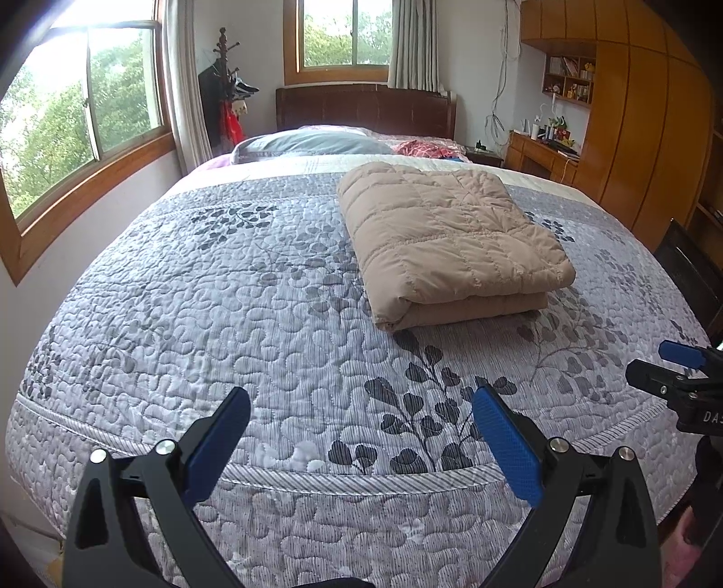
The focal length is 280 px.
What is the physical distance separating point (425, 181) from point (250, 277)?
0.889ft

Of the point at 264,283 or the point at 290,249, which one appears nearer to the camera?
the point at 264,283

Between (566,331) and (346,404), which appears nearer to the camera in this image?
(346,404)

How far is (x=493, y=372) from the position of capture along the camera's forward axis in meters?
0.244

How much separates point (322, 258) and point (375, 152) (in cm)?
84.8

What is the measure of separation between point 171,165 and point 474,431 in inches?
83.94

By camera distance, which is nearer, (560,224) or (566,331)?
(566,331)

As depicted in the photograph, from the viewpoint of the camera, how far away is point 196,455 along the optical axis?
0.064 meters

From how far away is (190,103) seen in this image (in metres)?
1.255

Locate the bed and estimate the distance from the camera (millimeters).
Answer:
[226,317], 286 millimeters

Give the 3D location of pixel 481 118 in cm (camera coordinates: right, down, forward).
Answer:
(130.2, -204.6, 226.8)

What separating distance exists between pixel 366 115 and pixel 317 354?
2.763m

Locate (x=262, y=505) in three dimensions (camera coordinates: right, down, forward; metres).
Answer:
(-0.074, 0.149, 0.162)

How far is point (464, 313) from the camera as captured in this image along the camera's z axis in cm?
26.7

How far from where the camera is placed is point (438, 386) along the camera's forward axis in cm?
23.7

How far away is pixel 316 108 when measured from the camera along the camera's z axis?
216.9 cm

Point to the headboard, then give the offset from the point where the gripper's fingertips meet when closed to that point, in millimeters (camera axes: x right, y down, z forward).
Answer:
(366, 109), offset (62, -1969, 2061)

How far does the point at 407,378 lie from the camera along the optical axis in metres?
0.243

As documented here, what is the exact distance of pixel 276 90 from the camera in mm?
2006
